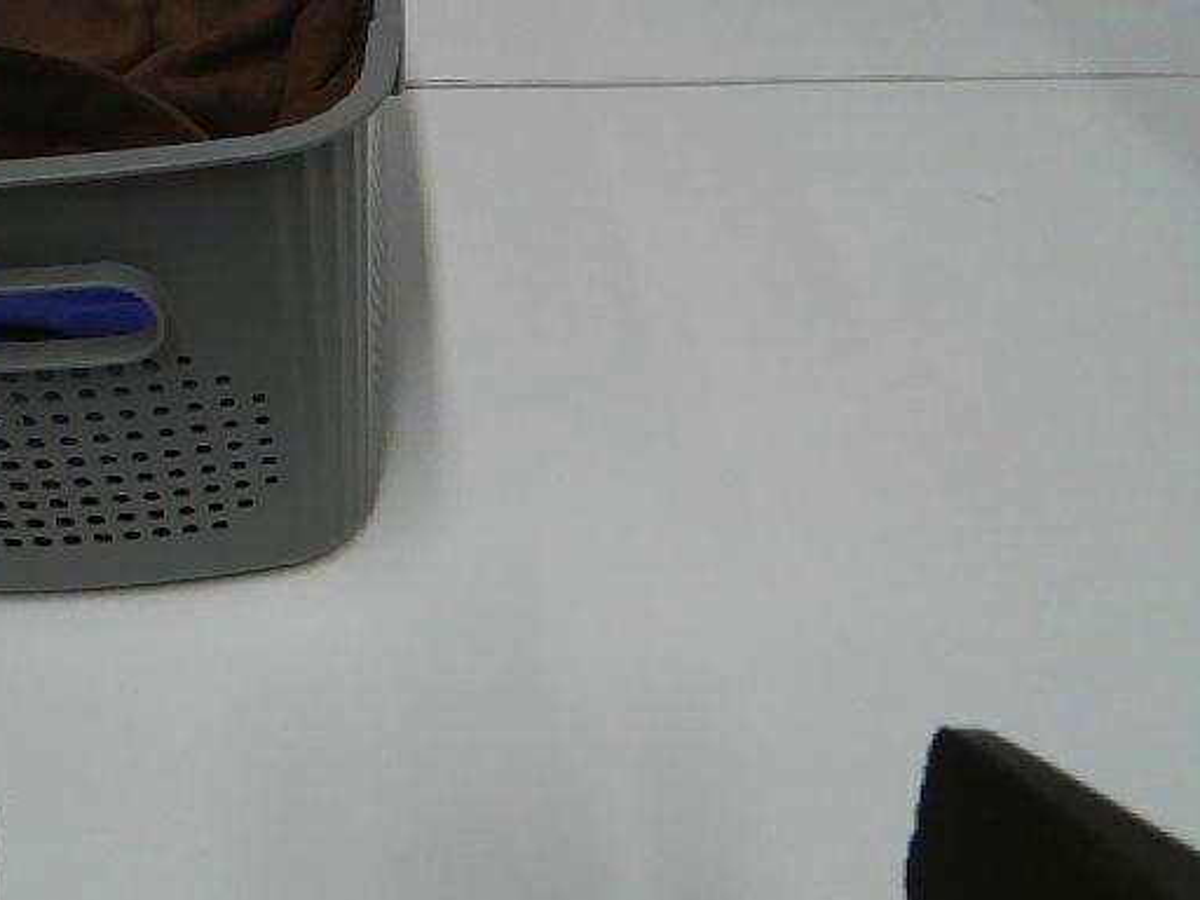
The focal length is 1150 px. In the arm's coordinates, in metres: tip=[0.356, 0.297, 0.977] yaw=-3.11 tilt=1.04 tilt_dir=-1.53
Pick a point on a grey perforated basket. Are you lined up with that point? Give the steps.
Grey perforated basket: pixel (62, 469)
Going straight down, the gripper lands: below the image
Gap right in the image ~ -0.128 m
Gap up in the image ~ 0.201 m
Image right, in the arm's axes = (cos(yaw), sin(yaw)) = (cos(-3.11), sin(-3.11)) = (-1.000, -0.032)
Image up, in the arm's axes = (-sin(yaw), cos(yaw)) = (0.032, -1.000)
Move = gap right * image right + gap up * image up = -0.128 * (-1.000, -0.032) + 0.201 * (0.032, -1.000) = (0.134, -0.197) m
New position = tip + move = (0.356, 0.297) + (0.134, -0.197) = (0.490, 0.100) m
Distance to move = sqrt(0.134**2 + (-0.197)**2) = 0.238 m
Lined up (within 0.02 m)? 0.238 >= 0.02, so no
